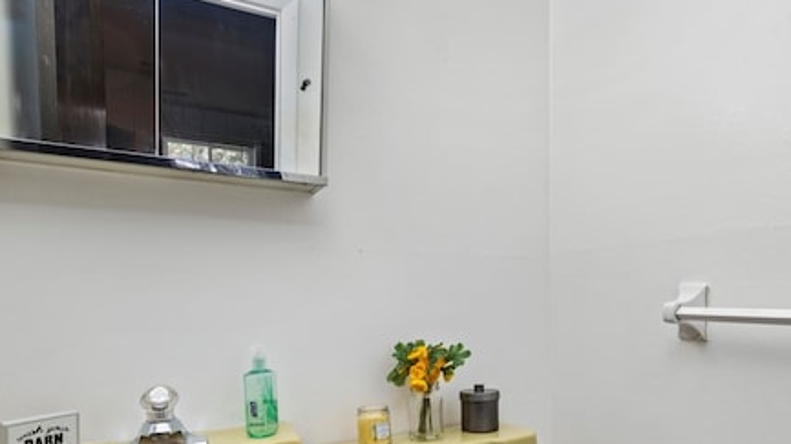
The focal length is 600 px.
camera distance: the surface at x=769, y=351 less than the surface at x=364, y=395?
=> yes
Where along the depth axis is the green soap dispenser, counting from the camera? (Unit: m)
=> 1.25
how far away is the surface at x=305, y=44 from the green soap dispenser at x=260, y=399
(Unit: m)
=> 0.77
